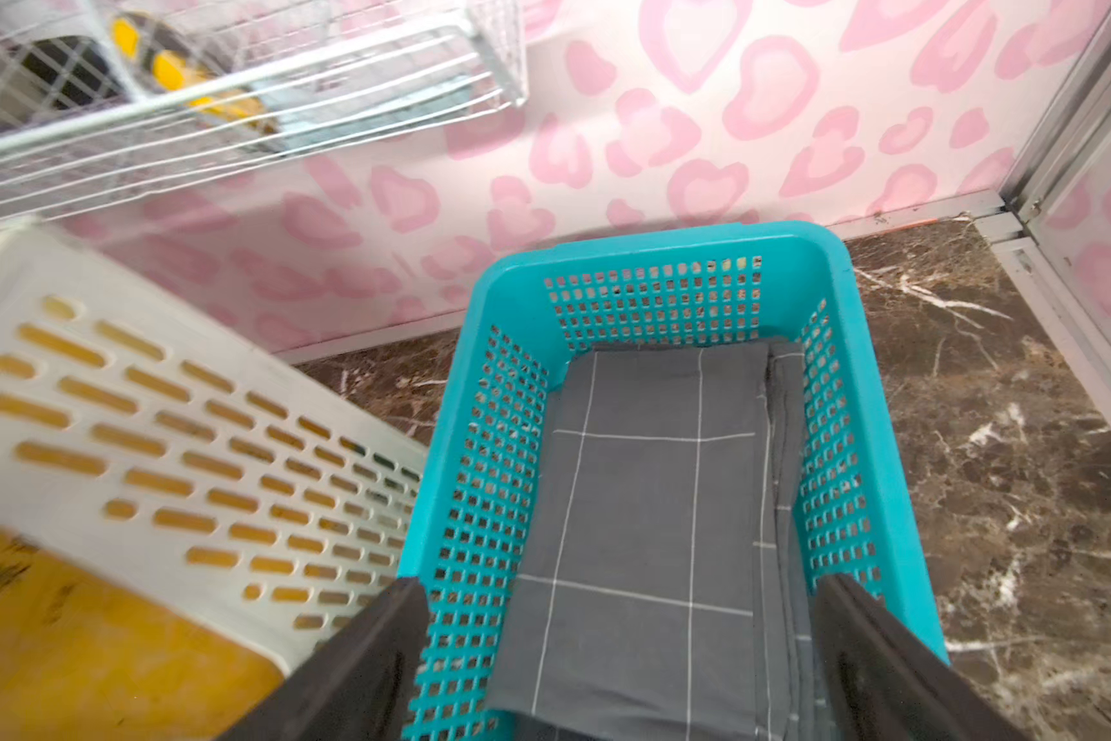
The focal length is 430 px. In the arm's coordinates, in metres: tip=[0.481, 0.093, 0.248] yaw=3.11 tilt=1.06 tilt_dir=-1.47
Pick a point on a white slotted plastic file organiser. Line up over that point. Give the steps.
White slotted plastic file organiser: at (168, 436)
Where the gripper would land: (689, 640)
Error right in the image ≈ -0.211 m
Error up in the image ≈ 0.065 m
Image right, in the arm's axes = (cos(yaw), sin(yaw)) = (cos(3.11), sin(3.11)) = (-1.000, 0.032)
Image up, in the arm's axes = (-sin(yaw), cos(yaw)) = (-0.032, -1.000)
Move = error right × image right + error up × image up = -0.211 × (-1.000, 0.032) + 0.065 × (-0.032, -1.000) = (0.209, -0.072) m
Target = tip + move = (0.481, 0.093) + (0.209, -0.072) = (0.690, 0.021) m
Length of the move = √(0.209² + (-0.072)²) = 0.221 m
Already lined up (within 0.02 m)? 0.221 ≥ 0.02, so no
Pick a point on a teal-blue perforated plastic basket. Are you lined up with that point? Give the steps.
Teal-blue perforated plastic basket: at (656, 246)
Where the gripper would land: (689, 640)
Error right in the image ≈ 0.002 m
Error up in the image ≈ 0.224 m
Image right, in the arm's axes = (cos(yaw), sin(yaw)) = (cos(3.11), sin(3.11)) = (-1.000, 0.032)
Image up, in the arm's axes = (-sin(yaw), cos(yaw)) = (-0.032, -1.000)
Move = error right × image right + error up × image up = 0.002 × (-1.000, 0.032) + 0.224 × (-0.032, -1.000) = (-0.009, -0.224) m
Target = tip + move = (0.481, 0.093) + (-0.009, -0.224) = (0.472, -0.131) m
Length of the move = √((-0.009)² + (-0.224)²) = 0.224 m
Lined up (within 0.02 m)? 0.224 ≥ 0.02, so no
